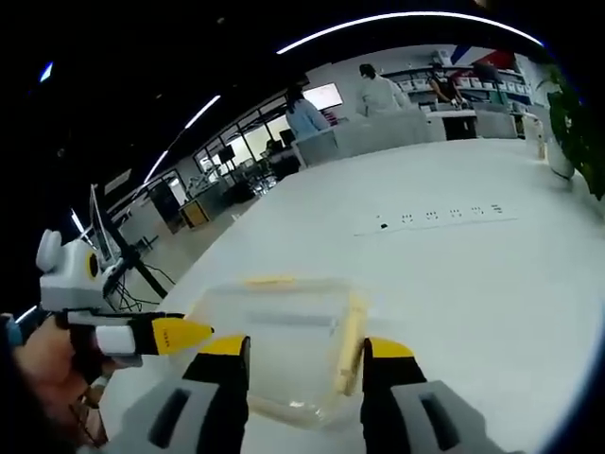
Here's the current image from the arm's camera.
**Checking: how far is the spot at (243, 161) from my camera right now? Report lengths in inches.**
195.8

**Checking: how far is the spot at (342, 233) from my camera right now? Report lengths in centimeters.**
33.8

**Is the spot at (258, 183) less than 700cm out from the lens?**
yes

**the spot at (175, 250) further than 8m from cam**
no

